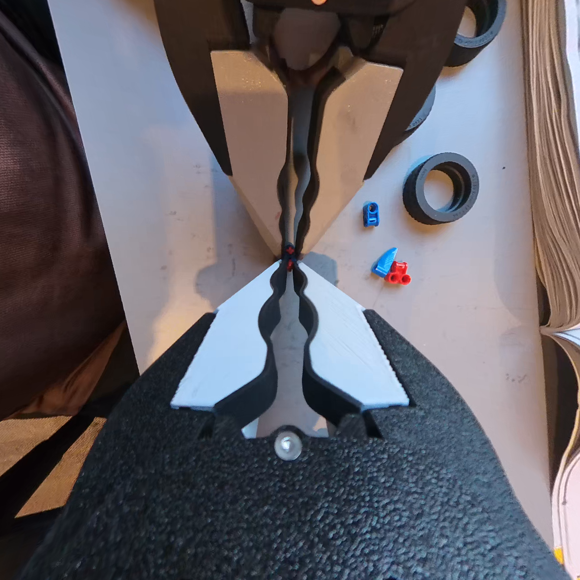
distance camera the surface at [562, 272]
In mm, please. About 162 mm from the camera.
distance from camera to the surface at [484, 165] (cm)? About 16.6 cm.
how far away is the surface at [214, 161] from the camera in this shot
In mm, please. The surface at [214, 161] sits about 154 mm away.
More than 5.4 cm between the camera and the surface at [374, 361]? Yep.
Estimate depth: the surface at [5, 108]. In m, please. It's about 0.132 m away.
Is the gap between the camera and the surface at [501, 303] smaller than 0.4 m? Yep.
